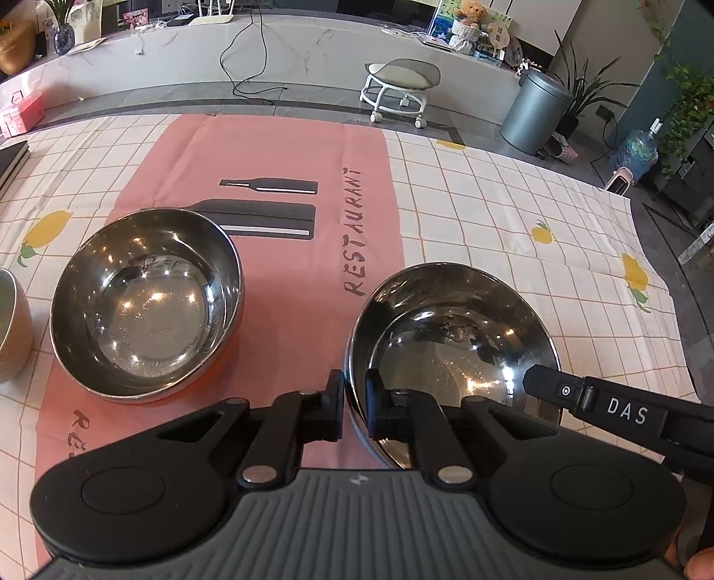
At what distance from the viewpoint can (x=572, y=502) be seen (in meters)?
0.04

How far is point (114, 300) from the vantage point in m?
0.17

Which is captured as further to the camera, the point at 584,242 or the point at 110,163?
the point at 584,242

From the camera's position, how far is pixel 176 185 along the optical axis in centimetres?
29.4

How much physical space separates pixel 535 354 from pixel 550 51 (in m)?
2.05

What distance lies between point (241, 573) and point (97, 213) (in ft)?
1.18

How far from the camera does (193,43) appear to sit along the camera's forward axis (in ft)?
3.35

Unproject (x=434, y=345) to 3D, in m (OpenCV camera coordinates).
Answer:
(0.046, 0.028, 0.193)

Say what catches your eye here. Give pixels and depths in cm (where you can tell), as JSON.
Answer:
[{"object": "pale green bowl", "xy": [11, 326]}, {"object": "stool", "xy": [400, 85], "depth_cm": 110.7}, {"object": "bin", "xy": [531, 112], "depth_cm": 122.2}]

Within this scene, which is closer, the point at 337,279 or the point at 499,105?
the point at 337,279

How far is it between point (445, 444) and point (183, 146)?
40.9 cm

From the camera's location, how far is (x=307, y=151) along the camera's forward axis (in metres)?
0.36

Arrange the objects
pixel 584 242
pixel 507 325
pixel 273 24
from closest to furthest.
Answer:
pixel 507 325 → pixel 584 242 → pixel 273 24

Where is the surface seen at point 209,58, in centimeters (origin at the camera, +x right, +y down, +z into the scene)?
(-67.0, -108.9, 110.6)

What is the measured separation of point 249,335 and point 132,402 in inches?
4.26

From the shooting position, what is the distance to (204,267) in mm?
195

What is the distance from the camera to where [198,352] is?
6.74 inches

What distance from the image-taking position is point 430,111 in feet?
4.52
